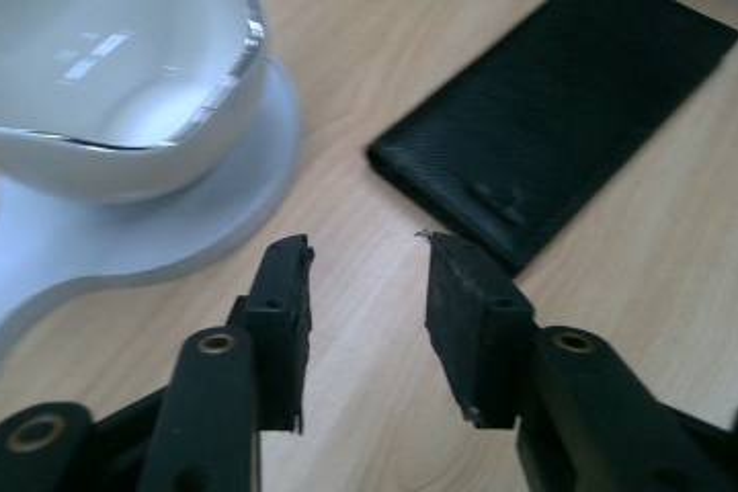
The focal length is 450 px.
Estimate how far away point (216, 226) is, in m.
0.213
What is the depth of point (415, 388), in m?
0.184
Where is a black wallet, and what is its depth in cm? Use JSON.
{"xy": [507, 148], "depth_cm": 21.5}
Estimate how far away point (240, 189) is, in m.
0.219
